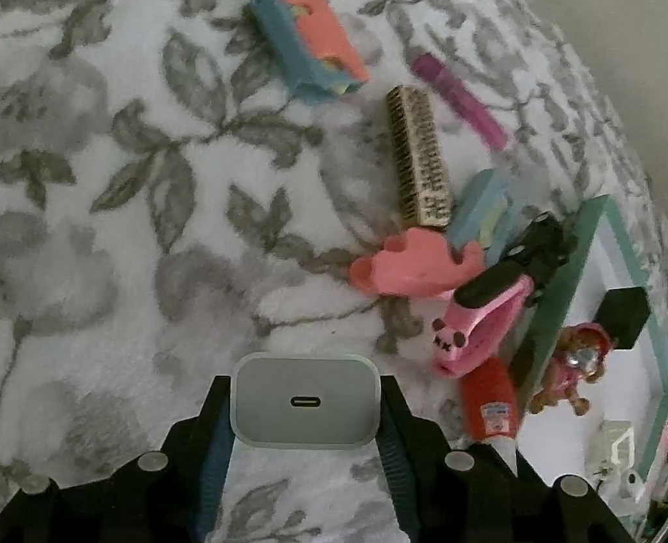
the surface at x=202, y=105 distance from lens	0.160 m
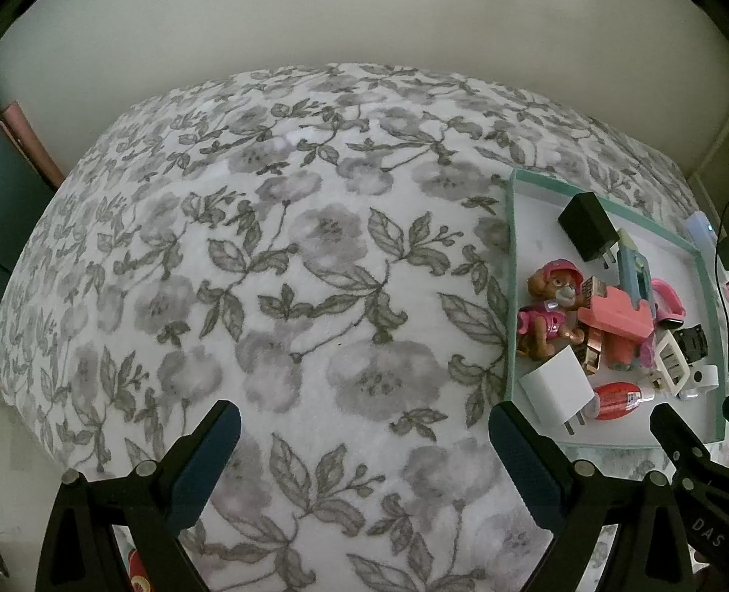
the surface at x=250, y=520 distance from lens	0.157 m
